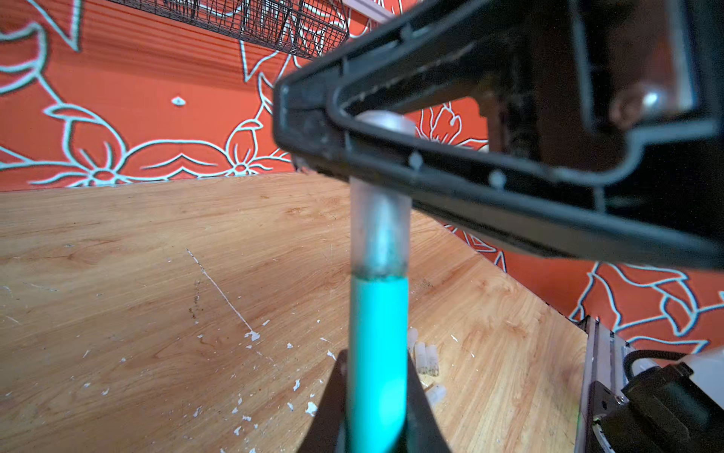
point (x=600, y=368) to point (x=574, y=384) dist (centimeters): 10
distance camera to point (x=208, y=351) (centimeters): 28
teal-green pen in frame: Yes.
